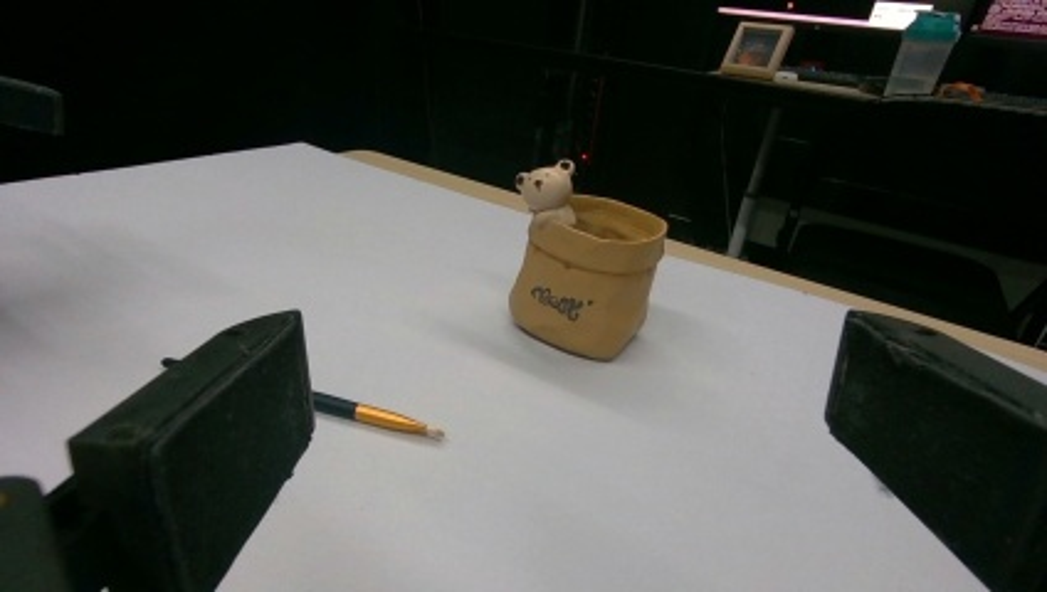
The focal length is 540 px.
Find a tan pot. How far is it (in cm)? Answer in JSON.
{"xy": [579, 292], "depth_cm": 29.5}
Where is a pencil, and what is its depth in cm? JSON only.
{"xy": [332, 405], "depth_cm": 25.0}
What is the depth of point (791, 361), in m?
0.34
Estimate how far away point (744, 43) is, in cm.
123.2
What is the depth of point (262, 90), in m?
1.40
